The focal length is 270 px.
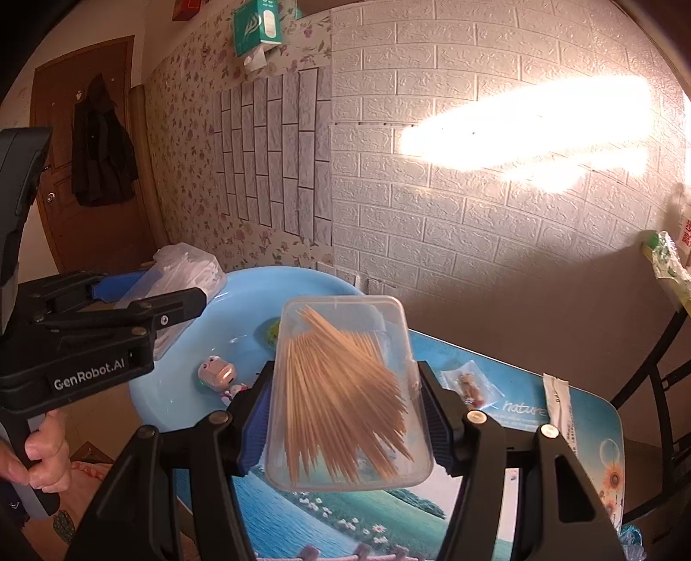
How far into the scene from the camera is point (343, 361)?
0.381ft

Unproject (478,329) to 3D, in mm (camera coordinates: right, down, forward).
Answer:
(393, 100, 714)

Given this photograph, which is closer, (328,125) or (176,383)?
(176,383)

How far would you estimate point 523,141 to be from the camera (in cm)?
41.0

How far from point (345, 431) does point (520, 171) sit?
0.629 meters

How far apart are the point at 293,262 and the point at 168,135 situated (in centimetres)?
123.3

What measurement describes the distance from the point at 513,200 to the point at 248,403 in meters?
0.646

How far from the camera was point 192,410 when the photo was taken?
23.9cm

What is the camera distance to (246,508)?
169 millimetres

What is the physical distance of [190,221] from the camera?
1.395 metres

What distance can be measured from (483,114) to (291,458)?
0.669 meters

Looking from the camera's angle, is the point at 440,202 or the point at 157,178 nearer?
the point at 440,202

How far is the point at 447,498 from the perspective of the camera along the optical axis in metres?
0.181

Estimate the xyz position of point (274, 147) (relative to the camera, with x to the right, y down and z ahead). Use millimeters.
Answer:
(-252, -519, 790)

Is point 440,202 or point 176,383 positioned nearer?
point 176,383

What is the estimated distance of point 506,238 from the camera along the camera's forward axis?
55.1 centimetres

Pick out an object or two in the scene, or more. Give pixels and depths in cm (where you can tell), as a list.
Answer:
- table (595, 414)
- long white packet (559, 406): 23.2 cm
- floss box (186, 268): 15.8 cm
- blue bowl (302, 281): 32.9 cm
- small pink toy (215, 373): 26.8 cm
- small clear snack bag (470, 383)

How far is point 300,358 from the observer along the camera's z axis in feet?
0.381
